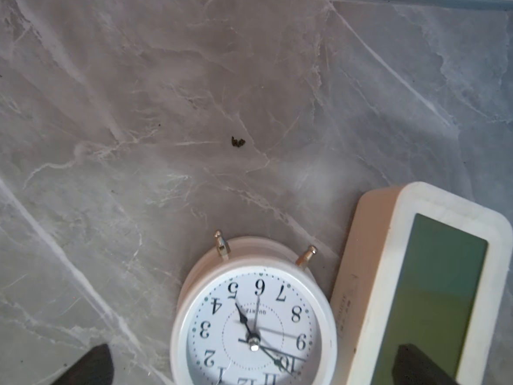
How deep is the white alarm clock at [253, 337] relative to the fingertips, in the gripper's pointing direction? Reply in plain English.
4.0 centimetres more.

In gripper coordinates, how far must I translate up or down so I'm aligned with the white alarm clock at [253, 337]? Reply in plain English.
Move the gripper 3.9 centimetres down.

